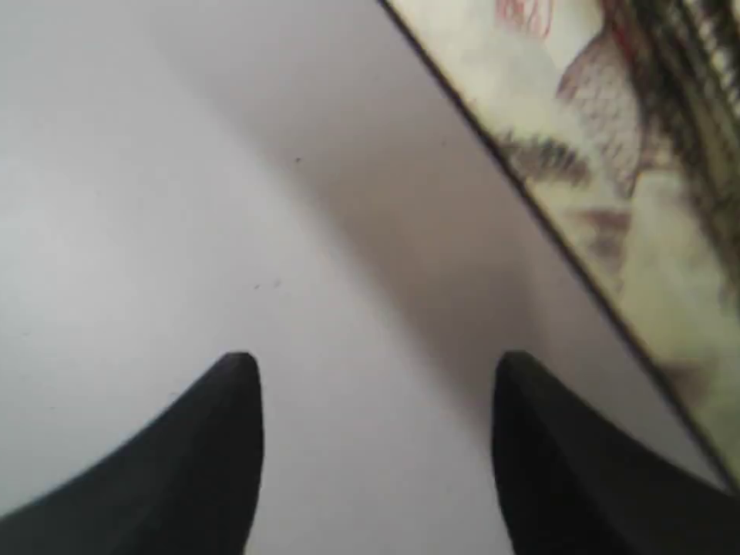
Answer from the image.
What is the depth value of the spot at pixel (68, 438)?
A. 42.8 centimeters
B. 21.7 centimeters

B

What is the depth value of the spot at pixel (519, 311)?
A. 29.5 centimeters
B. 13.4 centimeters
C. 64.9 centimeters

A

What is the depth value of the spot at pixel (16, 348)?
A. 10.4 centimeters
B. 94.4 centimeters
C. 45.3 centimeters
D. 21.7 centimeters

D

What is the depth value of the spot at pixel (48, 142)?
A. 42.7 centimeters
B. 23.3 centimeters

B

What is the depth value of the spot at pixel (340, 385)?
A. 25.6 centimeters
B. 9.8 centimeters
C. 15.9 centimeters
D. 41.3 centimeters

A

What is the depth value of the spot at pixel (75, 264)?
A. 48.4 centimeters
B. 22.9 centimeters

B

